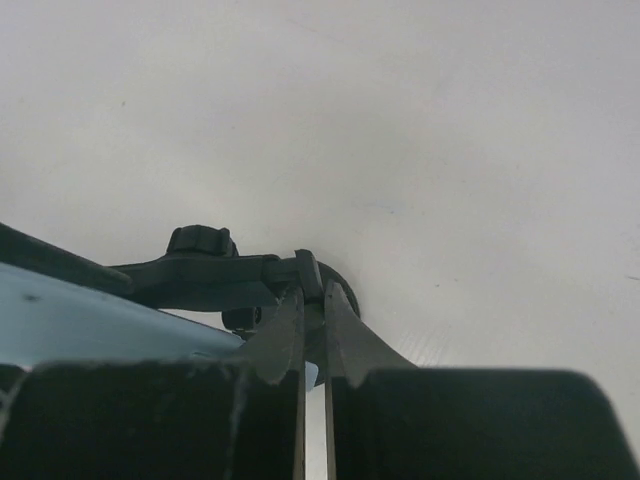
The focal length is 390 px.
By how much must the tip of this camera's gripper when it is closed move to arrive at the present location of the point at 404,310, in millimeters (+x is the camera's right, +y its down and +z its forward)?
(73, 38, 185)

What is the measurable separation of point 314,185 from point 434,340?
177mm

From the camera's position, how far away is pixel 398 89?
391 millimetres

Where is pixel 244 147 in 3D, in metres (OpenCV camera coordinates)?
(-0.077, -0.099, 0.393)

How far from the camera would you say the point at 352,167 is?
37.4 centimetres

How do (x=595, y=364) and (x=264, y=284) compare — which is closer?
(x=264, y=284)

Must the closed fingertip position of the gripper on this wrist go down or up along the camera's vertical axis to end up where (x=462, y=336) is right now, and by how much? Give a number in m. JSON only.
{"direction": "down", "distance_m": 0.058}

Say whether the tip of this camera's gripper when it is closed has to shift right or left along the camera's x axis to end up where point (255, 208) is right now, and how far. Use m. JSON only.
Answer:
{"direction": "left", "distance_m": 0.061}

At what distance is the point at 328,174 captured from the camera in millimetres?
375

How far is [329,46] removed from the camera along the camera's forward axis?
16.27 inches

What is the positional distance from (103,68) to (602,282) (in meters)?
0.549

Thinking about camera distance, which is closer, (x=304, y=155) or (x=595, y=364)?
(x=595, y=364)

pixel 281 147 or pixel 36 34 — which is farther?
pixel 36 34

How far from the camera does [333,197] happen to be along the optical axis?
1.208 feet

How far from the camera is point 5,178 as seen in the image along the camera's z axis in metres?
0.418

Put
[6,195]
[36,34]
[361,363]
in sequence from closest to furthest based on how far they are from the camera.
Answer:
[361,363], [6,195], [36,34]

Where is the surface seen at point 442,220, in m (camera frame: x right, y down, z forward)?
(0.109, -0.022, 0.351)

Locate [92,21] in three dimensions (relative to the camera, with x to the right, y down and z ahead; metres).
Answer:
(-0.274, -0.268, 0.462)

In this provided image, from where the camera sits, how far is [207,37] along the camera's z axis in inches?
17.14

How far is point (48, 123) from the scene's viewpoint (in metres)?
0.430

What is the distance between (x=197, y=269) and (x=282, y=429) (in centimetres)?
10.9

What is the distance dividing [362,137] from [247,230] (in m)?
0.144

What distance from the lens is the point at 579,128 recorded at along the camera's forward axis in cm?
35.9

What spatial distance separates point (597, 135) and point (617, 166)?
0.034m

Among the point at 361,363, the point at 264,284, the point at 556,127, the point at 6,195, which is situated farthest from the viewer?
the point at 6,195

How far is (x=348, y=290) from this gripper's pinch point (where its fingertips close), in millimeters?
191
